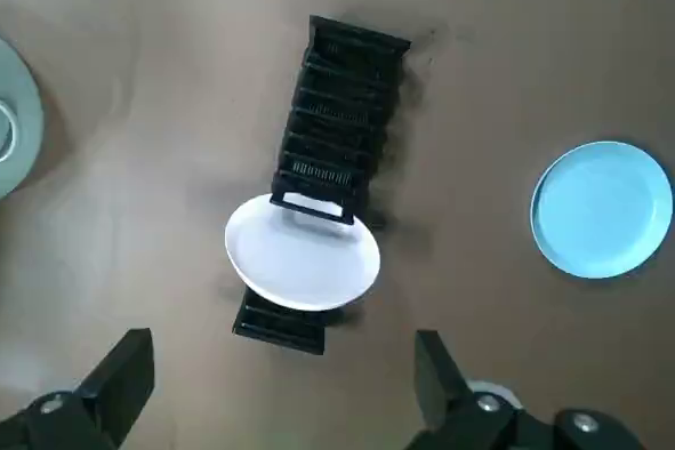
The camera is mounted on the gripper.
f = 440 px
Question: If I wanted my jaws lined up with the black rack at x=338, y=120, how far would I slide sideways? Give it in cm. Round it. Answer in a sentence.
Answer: In the left-right direction, the black rack at x=338, y=120 is displaced from the claw by 4 cm to the right.

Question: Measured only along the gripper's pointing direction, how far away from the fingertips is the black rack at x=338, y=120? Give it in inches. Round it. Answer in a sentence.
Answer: The approach depth from the fingertips to the black rack at x=338, y=120 is about 16 in.

